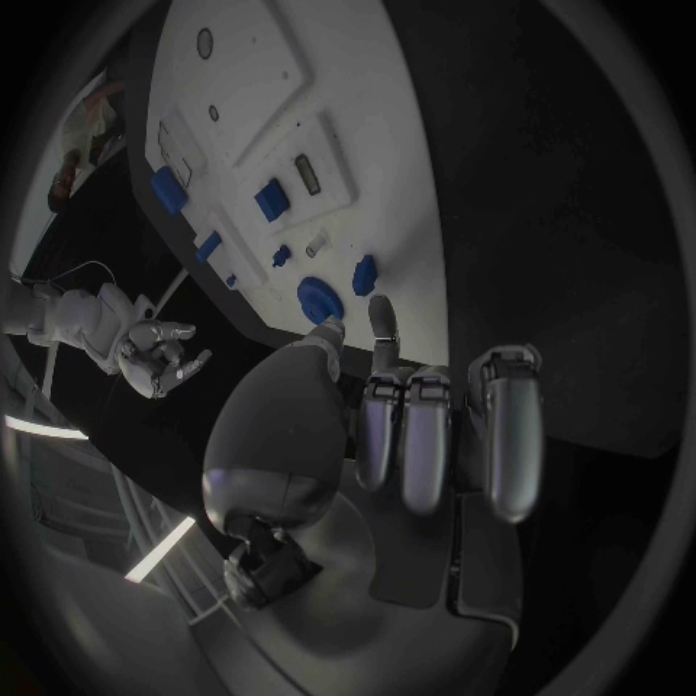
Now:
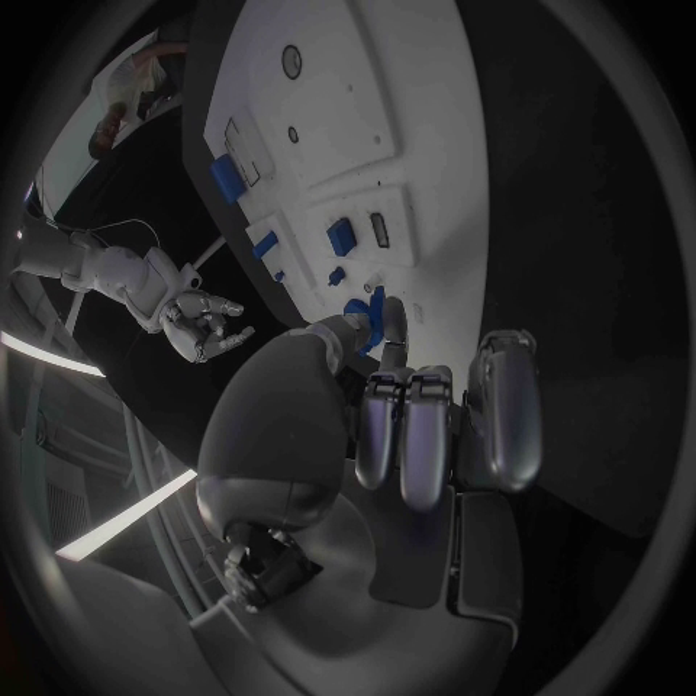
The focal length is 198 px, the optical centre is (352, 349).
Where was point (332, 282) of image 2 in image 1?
[277, 262]
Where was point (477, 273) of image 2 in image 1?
[425, 183]
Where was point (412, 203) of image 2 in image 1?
[335, 130]
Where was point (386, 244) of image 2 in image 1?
[317, 188]
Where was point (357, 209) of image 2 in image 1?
[281, 161]
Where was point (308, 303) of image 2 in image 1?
[266, 304]
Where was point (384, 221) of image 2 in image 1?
[309, 160]
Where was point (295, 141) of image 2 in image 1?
[216, 119]
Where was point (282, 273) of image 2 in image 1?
[233, 276]
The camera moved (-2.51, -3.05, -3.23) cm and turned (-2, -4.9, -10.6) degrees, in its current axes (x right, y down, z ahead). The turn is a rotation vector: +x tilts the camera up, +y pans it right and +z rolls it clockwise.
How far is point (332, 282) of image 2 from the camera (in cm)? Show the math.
In image 1: (277, 262)
Lens distortion: too large to triangulate
Depth by eye ~ 22.8 cm
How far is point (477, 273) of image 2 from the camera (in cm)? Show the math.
In image 1: (425, 183)
Lens distortion: too large to triangulate
Depth by eye ~ 12.7 cm
